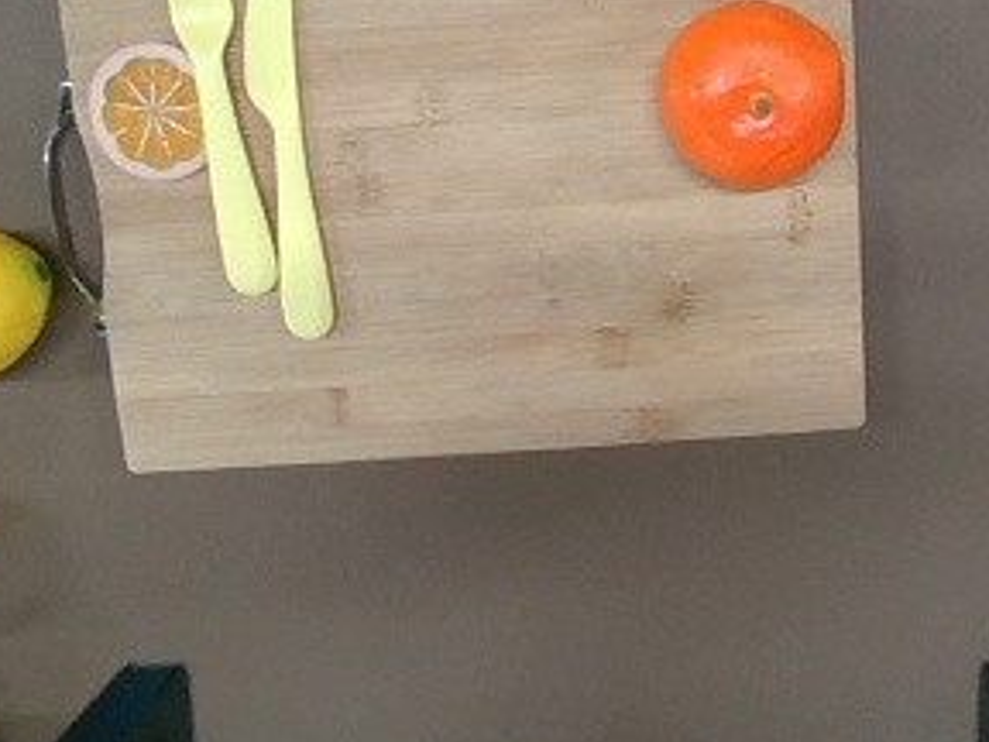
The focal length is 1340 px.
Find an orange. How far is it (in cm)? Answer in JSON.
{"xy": [750, 73], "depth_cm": 50.6}
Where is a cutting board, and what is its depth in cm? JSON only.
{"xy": [551, 286], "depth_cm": 57.4}
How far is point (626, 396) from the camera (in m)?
0.584
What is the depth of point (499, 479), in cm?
60.1
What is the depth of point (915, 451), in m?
0.606
